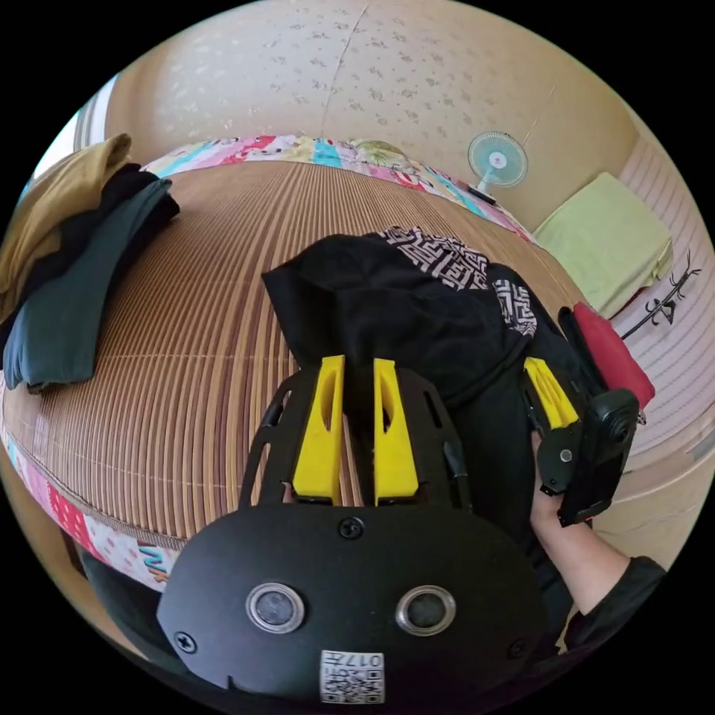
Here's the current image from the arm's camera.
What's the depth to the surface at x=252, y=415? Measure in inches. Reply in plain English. The z-distance from the camera to the surface at x=252, y=415 is 5.7 in.
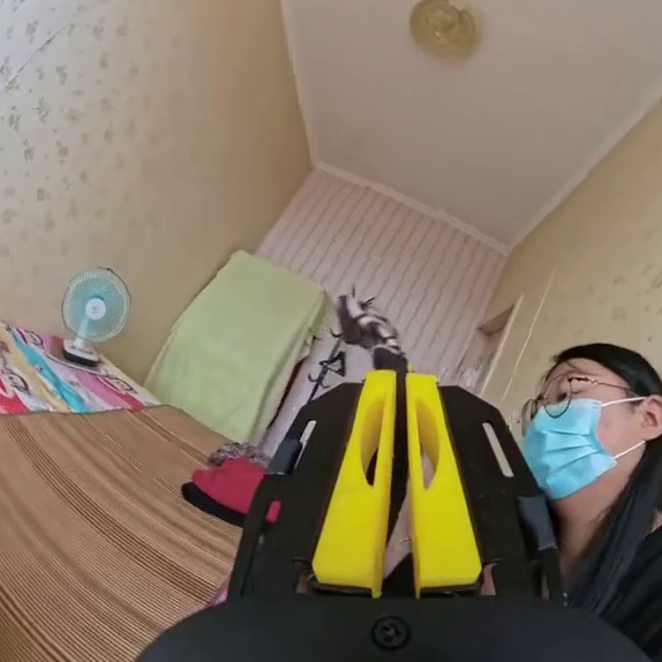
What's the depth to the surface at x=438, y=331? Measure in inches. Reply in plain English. The z-distance from the camera to the surface at x=438, y=331 is 127.7 in.
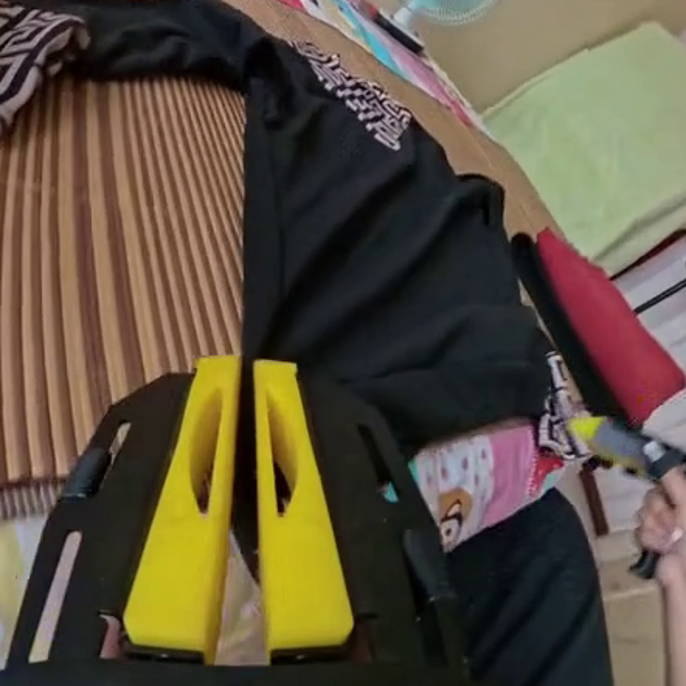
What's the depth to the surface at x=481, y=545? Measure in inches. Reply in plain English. The z-distance from the camera to the surface at x=481, y=545 is 21.6 in.
